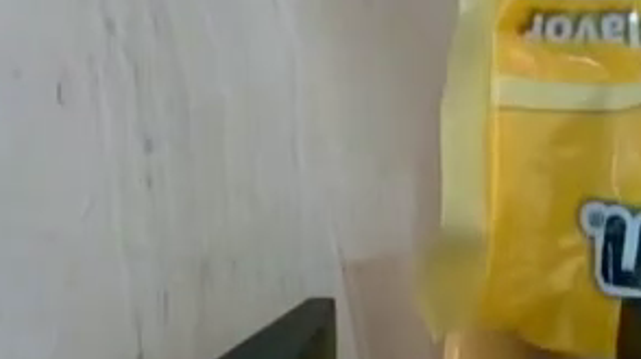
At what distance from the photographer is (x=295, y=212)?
142 millimetres

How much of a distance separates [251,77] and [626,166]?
76 mm

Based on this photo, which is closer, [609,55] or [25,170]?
[609,55]

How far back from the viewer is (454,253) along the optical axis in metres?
0.11

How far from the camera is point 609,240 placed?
0.11 metres

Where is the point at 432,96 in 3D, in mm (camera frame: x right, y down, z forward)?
(23, -17, 142)

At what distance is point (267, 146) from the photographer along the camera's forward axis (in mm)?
144

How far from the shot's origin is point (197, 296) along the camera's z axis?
141 millimetres

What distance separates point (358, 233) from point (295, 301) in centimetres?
1.8

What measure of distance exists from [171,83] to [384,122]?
0.04 metres

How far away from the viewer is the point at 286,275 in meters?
0.14

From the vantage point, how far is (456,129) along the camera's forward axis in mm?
116

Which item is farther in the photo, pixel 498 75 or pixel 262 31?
pixel 262 31

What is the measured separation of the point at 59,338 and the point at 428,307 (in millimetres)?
71

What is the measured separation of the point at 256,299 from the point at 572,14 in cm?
7.8

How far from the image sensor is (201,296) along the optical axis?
0.14 metres

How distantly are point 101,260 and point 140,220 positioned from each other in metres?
0.01

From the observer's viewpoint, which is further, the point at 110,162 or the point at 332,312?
the point at 110,162

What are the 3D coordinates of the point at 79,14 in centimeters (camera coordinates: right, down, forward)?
(-4.9, -3.4, 15.3)

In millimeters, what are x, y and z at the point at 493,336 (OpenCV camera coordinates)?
(31, 28, 124)

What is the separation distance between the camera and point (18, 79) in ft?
0.50
